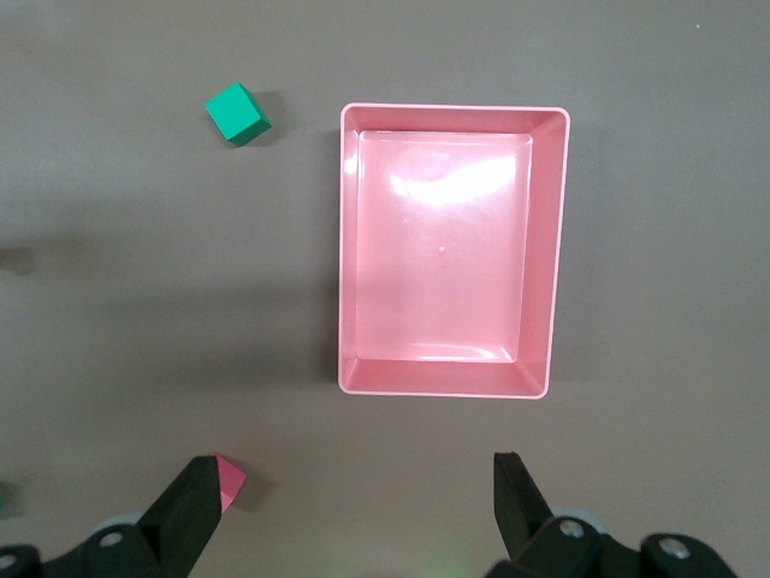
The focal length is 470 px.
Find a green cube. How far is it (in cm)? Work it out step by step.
Position in the image: (238, 117)
Edge pixels: (219, 127), (256, 103)
Apparent size = √((256 - 219)² + (127 - 103)²) = 44 px
Actual size ≈ 5.3 cm
Distance = focal length × actual size / apparent size = 470 × 5.3 / 44 = 56.6 cm
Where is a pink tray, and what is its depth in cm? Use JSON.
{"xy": [452, 189], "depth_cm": 59.4}
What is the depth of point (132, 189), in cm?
60.7
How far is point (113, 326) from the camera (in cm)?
64.1
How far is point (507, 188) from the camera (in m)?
0.591
